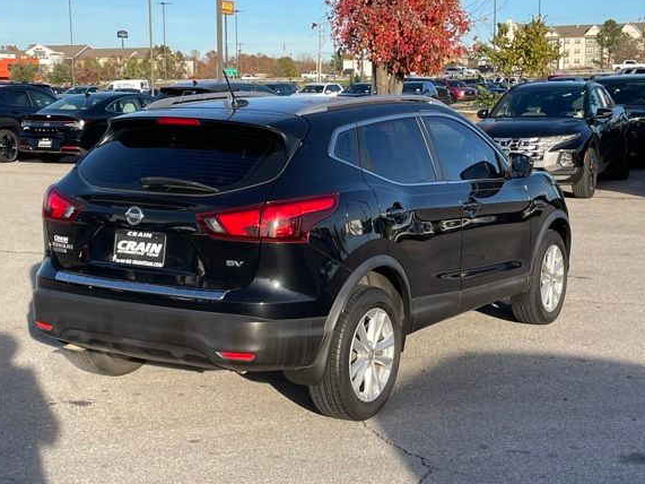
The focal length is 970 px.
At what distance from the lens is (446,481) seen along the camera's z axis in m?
4.54

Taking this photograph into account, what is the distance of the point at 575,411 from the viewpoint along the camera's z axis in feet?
18.1

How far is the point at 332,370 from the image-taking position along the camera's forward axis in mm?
5100

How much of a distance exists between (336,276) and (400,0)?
49.7 feet

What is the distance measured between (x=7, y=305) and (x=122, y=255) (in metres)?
3.34

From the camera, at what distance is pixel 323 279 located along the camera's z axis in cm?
499

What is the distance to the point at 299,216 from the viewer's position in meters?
4.90

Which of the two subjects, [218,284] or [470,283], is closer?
[218,284]

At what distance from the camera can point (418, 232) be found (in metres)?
5.77

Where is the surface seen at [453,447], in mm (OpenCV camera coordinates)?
(671, 1050, 4966)

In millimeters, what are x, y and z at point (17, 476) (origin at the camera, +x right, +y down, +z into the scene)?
(-1453, 1117, 4598)

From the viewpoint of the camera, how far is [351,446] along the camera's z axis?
5008mm

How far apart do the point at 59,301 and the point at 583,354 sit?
140 inches

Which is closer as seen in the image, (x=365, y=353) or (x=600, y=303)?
(x=365, y=353)

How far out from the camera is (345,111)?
5660 mm

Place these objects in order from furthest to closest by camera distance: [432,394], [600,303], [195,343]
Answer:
1. [600,303]
2. [432,394]
3. [195,343]

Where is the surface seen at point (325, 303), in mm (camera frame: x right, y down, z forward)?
(17, 318, 5001)

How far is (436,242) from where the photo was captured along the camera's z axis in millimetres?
5953

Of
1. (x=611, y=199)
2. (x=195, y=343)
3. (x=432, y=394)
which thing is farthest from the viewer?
(x=611, y=199)

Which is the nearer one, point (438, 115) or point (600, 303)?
point (438, 115)

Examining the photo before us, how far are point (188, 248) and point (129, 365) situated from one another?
61.8 inches

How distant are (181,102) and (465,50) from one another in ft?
51.4

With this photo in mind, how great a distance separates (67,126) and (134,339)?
16.3 metres
